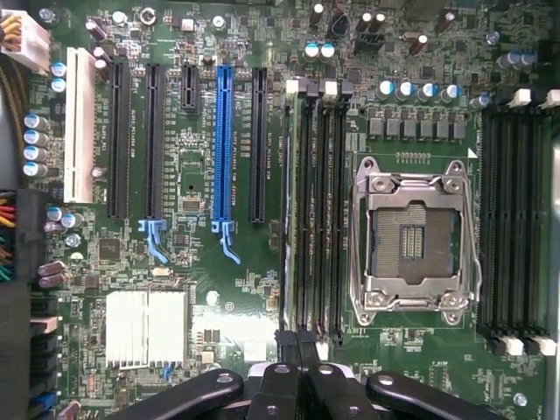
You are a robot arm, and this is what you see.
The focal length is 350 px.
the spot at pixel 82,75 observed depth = 0.192m
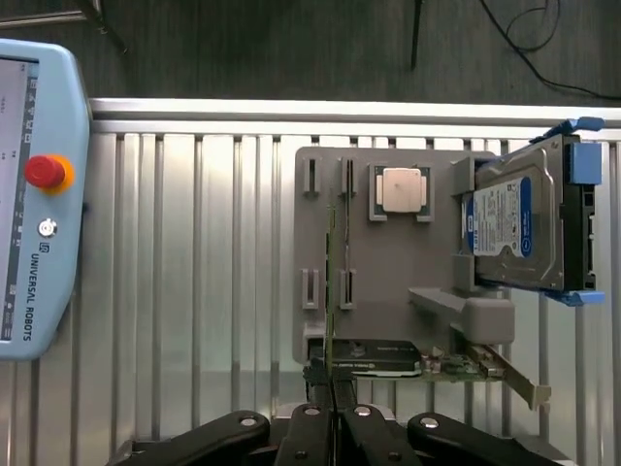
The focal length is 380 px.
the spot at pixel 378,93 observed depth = 1.265m
